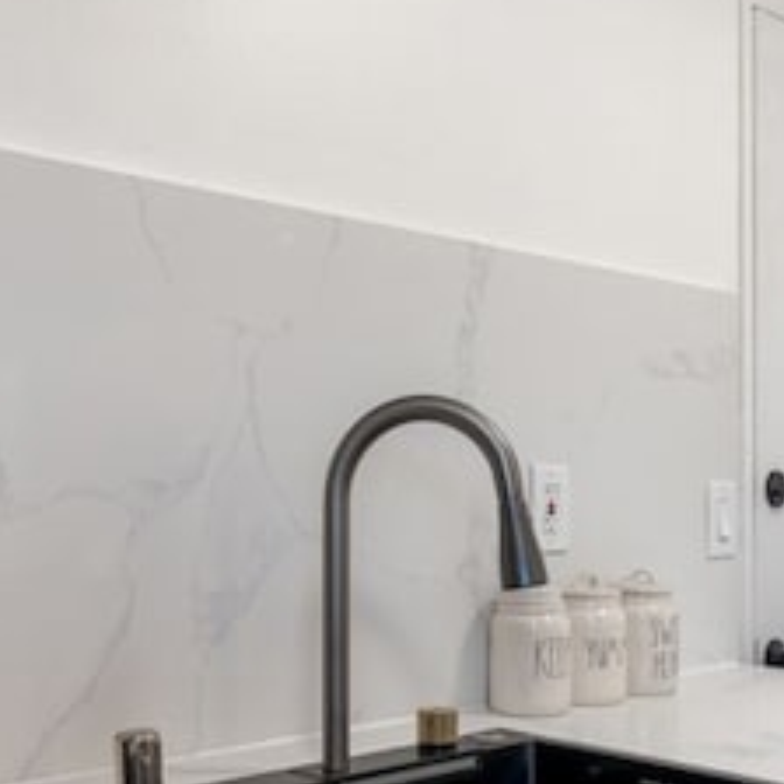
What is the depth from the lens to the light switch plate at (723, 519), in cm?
202.7
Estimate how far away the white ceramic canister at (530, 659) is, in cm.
154.9
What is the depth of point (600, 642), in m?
1.639
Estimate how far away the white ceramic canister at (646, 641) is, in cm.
172.6
